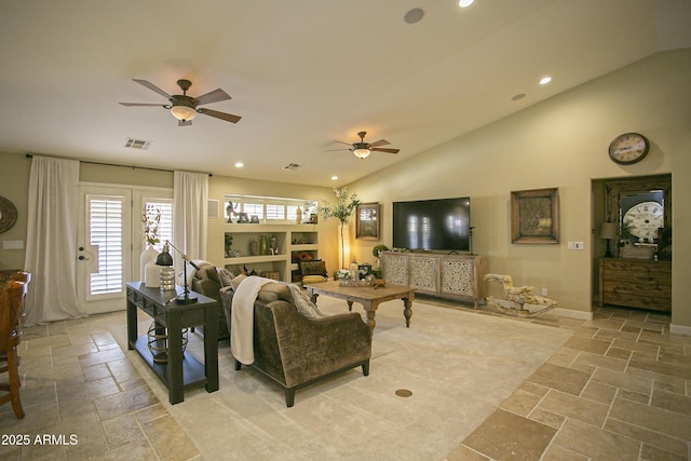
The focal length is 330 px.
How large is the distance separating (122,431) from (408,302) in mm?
3477

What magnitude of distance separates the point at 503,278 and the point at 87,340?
5.98 metres

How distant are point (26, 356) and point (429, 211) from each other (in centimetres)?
628

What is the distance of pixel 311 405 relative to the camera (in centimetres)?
267

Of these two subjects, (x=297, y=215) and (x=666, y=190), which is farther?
(x=297, y=215)

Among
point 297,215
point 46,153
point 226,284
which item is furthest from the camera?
point 297,215

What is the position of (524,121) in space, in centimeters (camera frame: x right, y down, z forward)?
(313, -191, 583)

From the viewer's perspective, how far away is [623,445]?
2.17m

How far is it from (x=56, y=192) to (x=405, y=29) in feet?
18.0

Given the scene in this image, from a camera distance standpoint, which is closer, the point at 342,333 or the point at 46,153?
the point at 342,333

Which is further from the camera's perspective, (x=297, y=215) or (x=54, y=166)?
(x=297, y=215)

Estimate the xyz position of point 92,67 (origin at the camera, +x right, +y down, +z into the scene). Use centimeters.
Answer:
(-235, -151, 309)

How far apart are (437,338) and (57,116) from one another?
17.6 feet

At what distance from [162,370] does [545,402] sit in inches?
132

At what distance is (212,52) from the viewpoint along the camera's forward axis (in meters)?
3.08

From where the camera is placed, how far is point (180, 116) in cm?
334

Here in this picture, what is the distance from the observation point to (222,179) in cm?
699

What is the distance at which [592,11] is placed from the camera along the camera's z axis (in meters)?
3.53

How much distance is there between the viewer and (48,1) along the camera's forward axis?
232cm

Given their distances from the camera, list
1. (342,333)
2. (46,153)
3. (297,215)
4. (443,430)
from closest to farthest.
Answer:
1. (443,430)
2. (342,333)
3. (46,153)
4. (297,215)

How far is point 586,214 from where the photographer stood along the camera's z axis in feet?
17.1

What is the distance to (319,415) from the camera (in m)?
2.53

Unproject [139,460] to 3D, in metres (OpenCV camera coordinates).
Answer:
(-1.25, 1.40, 2.03)
